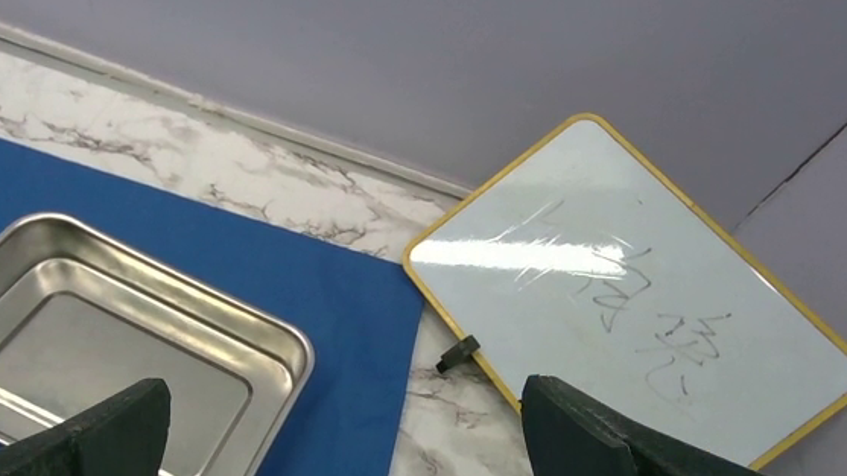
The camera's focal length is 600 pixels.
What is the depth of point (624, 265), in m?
0.473
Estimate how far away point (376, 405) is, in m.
0.458
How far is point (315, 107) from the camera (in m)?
0.606
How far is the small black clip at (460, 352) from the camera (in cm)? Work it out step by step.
Actual size ~ 4.1 cm
Endpoints: (437, 370), (476, 341)
Size in the image = sqrt((476 - 437)**2 + (370 - 341)**2) = 49 px
Depth = focal length * actual size / size in the image = 600 * 4.1 / 49 = 50.2 cm
